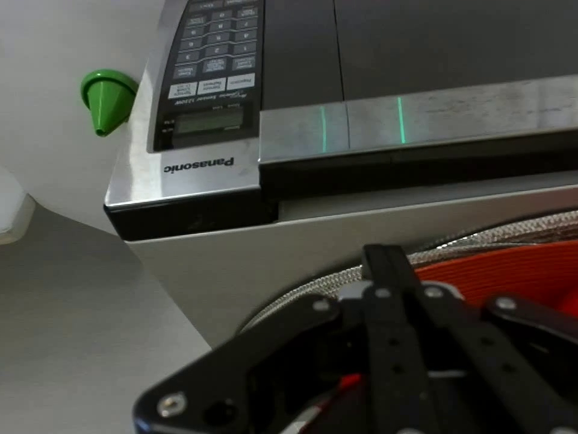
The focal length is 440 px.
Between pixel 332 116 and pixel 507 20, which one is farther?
pixel 507 20

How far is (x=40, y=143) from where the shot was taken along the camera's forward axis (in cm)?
60.0

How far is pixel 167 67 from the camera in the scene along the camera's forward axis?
1.062 ft

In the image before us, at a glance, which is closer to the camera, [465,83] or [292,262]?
[465,83]

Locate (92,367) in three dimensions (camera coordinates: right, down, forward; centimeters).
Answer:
(-33.6, 25.9, 76.8)

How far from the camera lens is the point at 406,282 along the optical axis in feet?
0.441

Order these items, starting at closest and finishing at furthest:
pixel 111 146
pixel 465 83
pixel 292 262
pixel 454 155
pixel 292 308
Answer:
pixel 292 308 → pixel 454 155 → pixel 465 83 → pixel 292 262 → pixel 111 146

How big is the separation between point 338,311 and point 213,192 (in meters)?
0.132

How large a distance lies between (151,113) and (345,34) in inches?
5.58

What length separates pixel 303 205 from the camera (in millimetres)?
249

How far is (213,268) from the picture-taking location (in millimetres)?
284

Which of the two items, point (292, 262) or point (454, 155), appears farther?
point (292, 262)

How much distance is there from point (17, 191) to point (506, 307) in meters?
0.726

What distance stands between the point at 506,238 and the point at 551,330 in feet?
0.515

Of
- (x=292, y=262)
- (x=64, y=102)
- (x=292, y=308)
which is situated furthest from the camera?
(x=64, y=102)

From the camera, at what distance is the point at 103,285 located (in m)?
0.859

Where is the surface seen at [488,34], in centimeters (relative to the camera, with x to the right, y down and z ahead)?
(12.6, -11.5, 27.5)

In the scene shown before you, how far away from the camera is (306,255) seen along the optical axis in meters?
0.272

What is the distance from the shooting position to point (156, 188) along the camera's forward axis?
244 millimetres

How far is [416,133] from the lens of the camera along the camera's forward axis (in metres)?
0.222

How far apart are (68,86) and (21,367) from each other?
524mm

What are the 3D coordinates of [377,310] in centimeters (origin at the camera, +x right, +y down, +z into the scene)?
(2.4, 2.5, 11.7)

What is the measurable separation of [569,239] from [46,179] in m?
0.655
